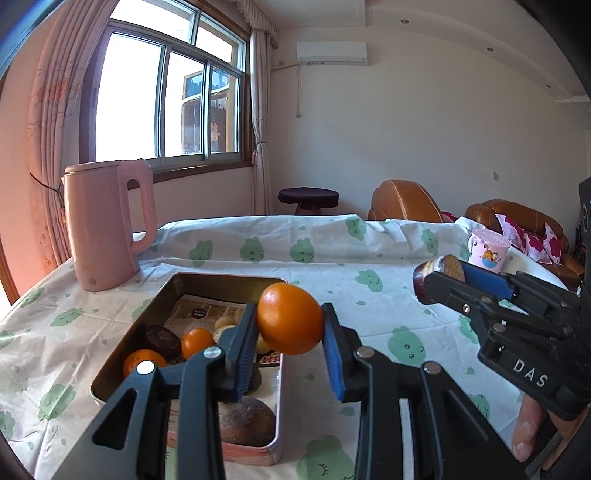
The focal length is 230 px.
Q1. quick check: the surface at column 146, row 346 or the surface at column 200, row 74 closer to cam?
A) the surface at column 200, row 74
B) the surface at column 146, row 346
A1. B

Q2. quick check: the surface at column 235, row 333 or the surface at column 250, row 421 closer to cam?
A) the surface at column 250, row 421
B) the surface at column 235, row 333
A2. B

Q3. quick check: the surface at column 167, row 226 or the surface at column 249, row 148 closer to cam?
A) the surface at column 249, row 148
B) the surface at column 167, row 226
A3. B

